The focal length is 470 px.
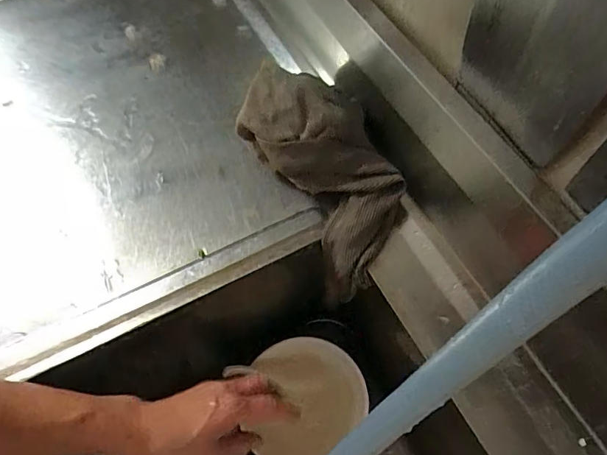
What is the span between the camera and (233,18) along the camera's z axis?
65.3cm

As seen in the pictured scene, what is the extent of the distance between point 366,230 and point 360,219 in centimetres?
1.4

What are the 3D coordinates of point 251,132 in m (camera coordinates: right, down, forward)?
(-0.051, -0.094, 0.465)

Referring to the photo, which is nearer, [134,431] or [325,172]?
[134,431]

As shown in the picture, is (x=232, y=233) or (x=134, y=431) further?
(x=232, y=233)

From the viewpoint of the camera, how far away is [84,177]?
0.528m

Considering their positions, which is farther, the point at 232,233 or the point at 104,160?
the point at 104,160

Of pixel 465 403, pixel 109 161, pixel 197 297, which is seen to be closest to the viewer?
pixel 465 403

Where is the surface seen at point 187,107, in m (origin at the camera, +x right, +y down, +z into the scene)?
(-0.137, -0.142, 0.561)

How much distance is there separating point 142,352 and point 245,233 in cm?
18.6

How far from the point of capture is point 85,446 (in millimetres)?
380

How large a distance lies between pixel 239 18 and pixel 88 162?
0.290 m

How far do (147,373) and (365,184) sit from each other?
326 mm

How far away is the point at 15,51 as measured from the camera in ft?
2.025

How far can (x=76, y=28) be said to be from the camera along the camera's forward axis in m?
0.617

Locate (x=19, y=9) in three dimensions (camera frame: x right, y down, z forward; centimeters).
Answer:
(-38.5, -29.5, 65.5)

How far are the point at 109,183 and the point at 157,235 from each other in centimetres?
8.6

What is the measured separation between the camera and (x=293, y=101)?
17.59 inches

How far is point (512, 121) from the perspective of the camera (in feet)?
1.187

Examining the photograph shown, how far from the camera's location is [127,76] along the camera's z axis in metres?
0.598

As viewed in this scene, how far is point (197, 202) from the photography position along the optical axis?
49.9cm

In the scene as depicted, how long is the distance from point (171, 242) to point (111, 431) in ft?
0.581

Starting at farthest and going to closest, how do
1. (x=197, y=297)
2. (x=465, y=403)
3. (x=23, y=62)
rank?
(x=23, y=62), (x=197, y=297), (x=465, y=403)
